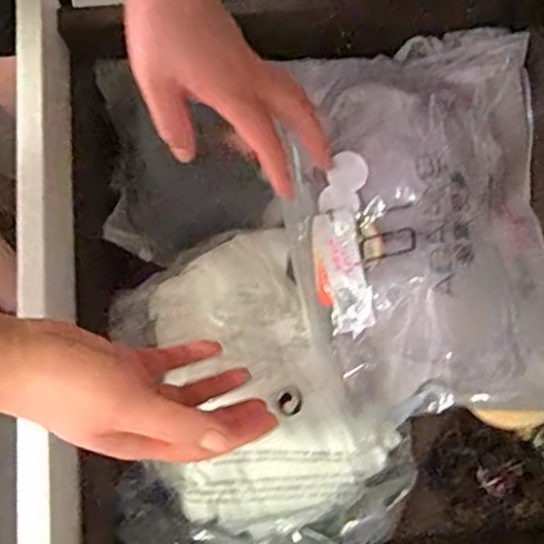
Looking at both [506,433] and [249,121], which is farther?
[506,433]

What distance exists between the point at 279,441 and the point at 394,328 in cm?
12.8

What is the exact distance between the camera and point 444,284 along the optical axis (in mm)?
499

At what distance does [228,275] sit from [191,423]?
0.205 m

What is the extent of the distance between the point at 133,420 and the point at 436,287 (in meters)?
0.273

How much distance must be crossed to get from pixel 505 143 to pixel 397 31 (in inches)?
5.57

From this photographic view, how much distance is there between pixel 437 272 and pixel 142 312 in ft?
0.766

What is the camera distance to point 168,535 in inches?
19.55

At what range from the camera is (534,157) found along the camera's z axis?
0.559m

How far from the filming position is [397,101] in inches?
21.50

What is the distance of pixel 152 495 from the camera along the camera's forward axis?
50.6 centimetres

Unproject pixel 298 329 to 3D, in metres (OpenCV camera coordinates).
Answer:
(0.022, 0.048, 0.535)

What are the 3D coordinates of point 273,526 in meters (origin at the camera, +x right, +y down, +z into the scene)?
(0.002, 0.200, 0.505)

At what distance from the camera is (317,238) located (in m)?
0.550

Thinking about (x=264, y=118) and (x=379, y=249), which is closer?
(x=264, y=118)

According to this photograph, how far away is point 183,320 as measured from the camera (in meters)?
0.505

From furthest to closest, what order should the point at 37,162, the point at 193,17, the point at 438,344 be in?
the point at 438,344 → the point at 37,162 → the point at 193,17

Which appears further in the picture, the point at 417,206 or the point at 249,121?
the point at 417,206

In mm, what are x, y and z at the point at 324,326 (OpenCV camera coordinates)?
(44, 46, 537)

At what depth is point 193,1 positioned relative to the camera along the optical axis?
0.386m

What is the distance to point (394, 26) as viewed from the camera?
582 millimetres

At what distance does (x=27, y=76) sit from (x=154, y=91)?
0.129 metres

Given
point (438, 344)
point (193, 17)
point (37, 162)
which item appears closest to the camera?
point (193, 17)
